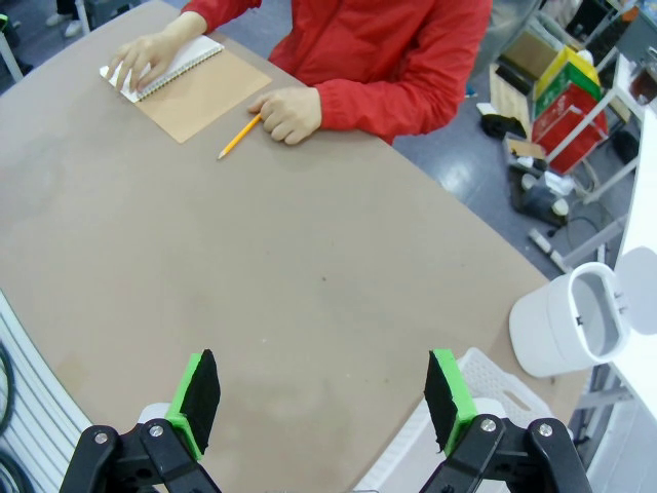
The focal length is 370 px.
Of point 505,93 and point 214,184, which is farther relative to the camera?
point 505,93

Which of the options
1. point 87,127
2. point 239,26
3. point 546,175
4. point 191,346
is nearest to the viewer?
point 191,346

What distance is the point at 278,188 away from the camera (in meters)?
0.53

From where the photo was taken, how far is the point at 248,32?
1880 mm

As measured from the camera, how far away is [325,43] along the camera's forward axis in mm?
621

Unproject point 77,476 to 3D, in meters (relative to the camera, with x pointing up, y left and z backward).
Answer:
(-0.054, 0.062, -0.064)

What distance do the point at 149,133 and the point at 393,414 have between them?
1.794ft

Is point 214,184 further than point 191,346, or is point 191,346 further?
point 214,184

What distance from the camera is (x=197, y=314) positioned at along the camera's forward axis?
43.7 cm

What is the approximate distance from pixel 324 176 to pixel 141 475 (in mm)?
501

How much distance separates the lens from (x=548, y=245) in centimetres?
168.0

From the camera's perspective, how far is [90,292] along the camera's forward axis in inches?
16.51

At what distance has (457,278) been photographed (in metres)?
0.52

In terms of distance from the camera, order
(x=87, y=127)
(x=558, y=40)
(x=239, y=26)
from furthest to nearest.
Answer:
(x=558, y=40) → (x=239, y=26) → (x=87, y=127)

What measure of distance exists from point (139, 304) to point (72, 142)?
0.32 metres

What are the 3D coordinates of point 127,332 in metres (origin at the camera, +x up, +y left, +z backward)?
(-0.095, 0.251, -0.411)

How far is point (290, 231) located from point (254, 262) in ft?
0.22

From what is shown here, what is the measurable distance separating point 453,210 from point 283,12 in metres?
2.12

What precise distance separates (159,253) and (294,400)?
0.838 ft

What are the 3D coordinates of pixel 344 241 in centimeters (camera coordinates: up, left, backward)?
(1.9, -2.1, -51.2)

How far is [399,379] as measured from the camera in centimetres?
45.2

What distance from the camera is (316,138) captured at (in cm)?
57.4

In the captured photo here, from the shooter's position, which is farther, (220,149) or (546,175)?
(546,175)
